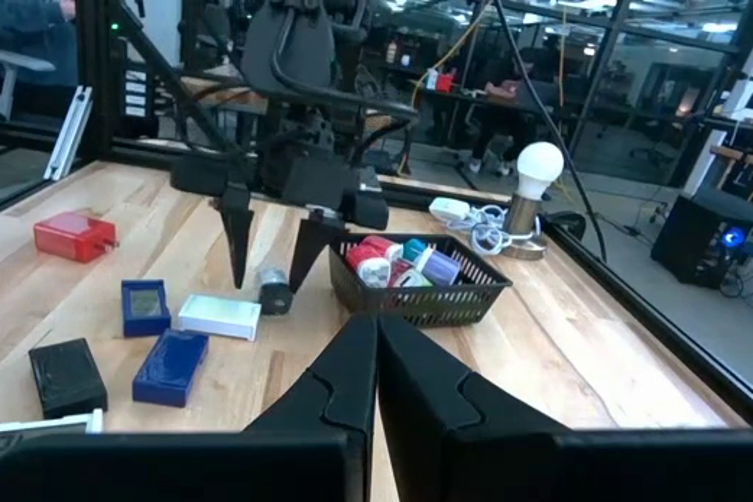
Which of the blue block near <164, 376> or the red charger block near <74, 236> sits with a smaller gap to the image's lower border? Format: JSON

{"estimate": "the blue block"}

Suppose the image is mirrored top-to-bottom; is the red charger block near <74, 236> then positioned lower in it than the blue block near <164, 376>? Format: JSON

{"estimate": "yes"}

